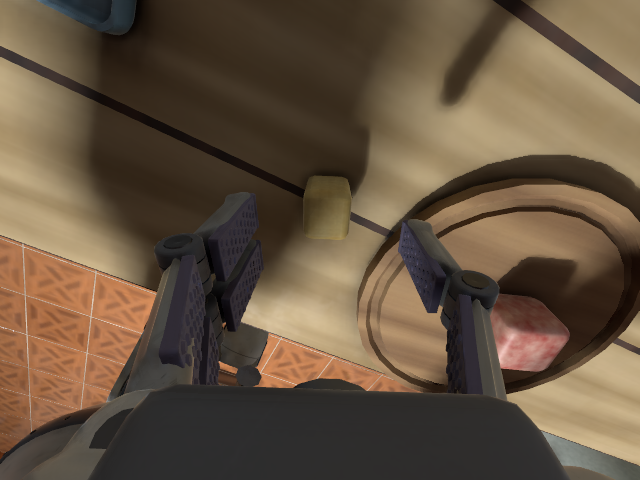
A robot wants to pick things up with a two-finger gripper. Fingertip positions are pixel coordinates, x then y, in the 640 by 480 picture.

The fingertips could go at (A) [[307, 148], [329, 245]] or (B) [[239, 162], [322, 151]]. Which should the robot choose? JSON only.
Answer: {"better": "A", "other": "misses"}

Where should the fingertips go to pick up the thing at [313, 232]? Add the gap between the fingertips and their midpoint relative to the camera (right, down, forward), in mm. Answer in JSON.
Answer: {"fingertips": [[290, 198], [363, 200]], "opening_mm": 52, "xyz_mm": [5, -29, 199]}

